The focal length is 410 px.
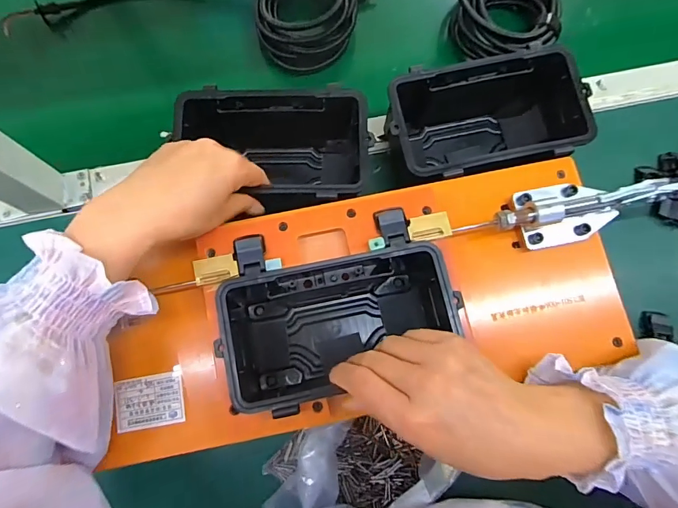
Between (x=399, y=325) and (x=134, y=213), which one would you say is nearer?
(x=134, y=213)

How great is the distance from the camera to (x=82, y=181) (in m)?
0.435

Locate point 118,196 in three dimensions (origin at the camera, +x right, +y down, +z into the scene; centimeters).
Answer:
(-15.1, -3.9, 27.4)

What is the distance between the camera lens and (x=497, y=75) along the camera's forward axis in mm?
409

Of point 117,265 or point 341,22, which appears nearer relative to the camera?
point 117,265

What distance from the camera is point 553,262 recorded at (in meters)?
0.355

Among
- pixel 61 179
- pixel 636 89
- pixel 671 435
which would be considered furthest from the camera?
pixel 636 89

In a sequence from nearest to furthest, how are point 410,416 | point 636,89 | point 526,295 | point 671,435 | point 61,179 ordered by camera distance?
point 410,416
point 671,435
point 526,295
point 61,179
point 636,89

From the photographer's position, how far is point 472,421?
0.242 meters

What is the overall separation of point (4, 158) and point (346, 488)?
43.1 centimetres

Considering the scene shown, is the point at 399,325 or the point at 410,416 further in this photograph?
the point at 399,325

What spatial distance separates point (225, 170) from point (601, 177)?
1.351 ft

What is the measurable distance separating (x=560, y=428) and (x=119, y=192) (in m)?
0.325

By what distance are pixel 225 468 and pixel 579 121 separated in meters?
0.459

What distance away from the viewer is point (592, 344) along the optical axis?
34.1 centimetres

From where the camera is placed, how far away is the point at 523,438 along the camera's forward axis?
0.248 meters

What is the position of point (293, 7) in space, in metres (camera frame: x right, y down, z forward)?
(-0.055, -0.287, 0.486)

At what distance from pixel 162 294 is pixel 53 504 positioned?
0.547ft

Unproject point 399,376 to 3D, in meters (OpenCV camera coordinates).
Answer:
(0.038, 0.078, 0.259)

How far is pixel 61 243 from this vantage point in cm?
24.7

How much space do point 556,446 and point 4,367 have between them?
323mm

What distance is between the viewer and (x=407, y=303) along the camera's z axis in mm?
379

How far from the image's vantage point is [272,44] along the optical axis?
1.554 feet
